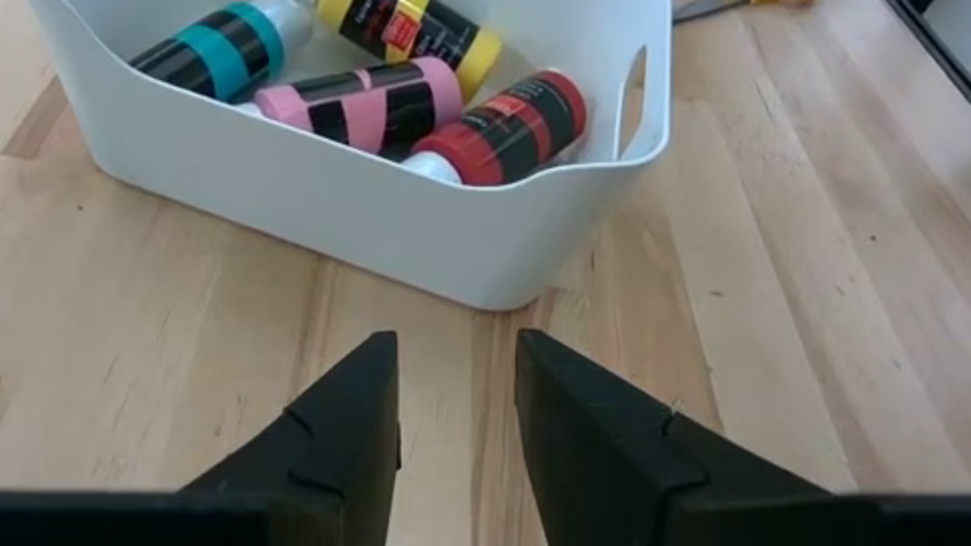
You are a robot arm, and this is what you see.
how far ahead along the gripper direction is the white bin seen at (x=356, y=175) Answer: In the gripper's forward direction, the gap from the tips to the white bin seen at (x=356, y=175) measures 8.5 cm.
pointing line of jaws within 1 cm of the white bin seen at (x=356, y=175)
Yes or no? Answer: no
